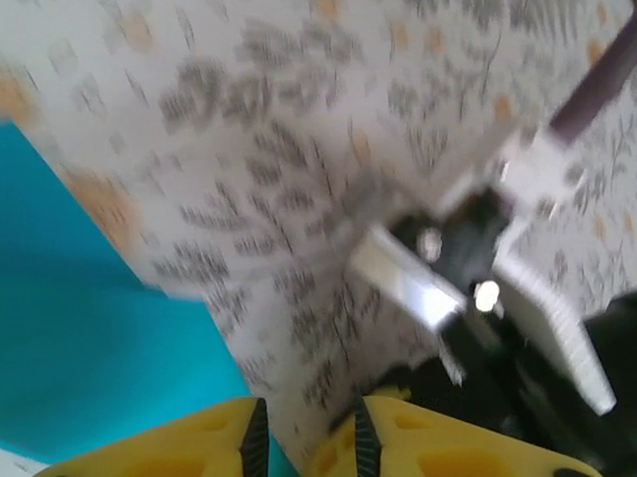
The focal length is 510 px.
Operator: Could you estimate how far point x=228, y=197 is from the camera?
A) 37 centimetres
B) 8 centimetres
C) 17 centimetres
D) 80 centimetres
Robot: C
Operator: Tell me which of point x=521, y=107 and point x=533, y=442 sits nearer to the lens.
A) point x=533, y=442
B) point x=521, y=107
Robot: A
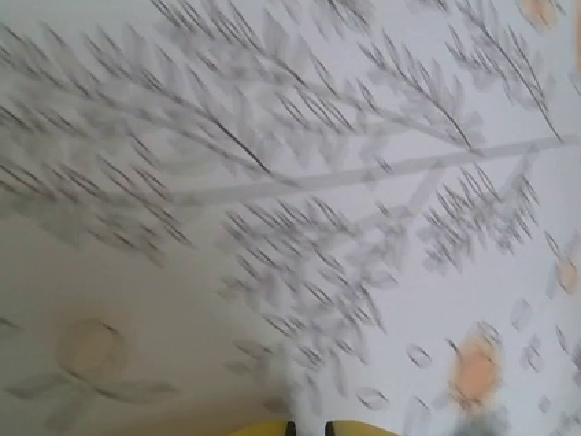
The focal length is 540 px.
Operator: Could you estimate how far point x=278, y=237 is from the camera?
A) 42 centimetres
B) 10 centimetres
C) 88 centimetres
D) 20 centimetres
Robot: B
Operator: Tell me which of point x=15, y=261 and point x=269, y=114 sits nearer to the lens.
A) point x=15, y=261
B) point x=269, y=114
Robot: A
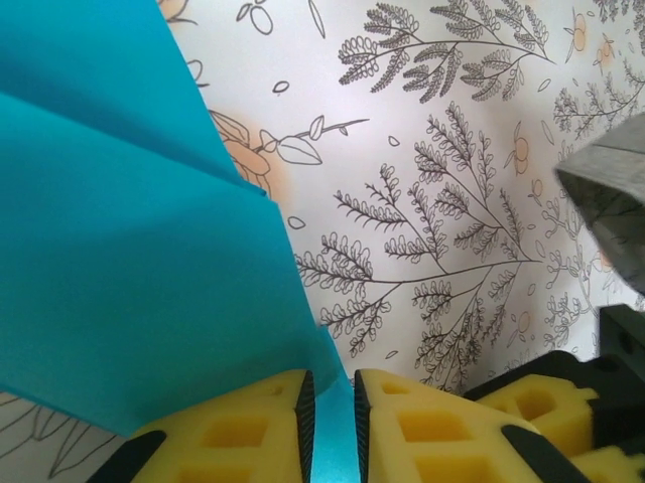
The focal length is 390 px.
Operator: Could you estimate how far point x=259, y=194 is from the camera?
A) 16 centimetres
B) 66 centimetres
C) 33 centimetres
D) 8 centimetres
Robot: D
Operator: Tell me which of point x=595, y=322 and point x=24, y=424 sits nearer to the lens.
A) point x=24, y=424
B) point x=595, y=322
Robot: A
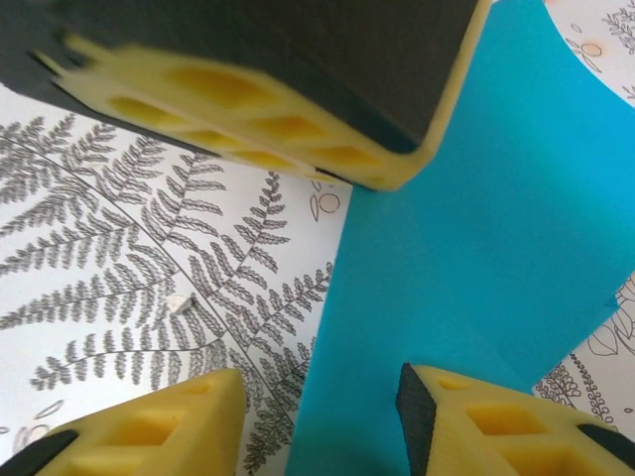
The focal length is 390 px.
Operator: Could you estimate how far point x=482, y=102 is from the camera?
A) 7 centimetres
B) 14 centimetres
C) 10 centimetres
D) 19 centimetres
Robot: B
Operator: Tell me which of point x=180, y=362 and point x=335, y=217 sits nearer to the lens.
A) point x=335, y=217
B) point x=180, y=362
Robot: B
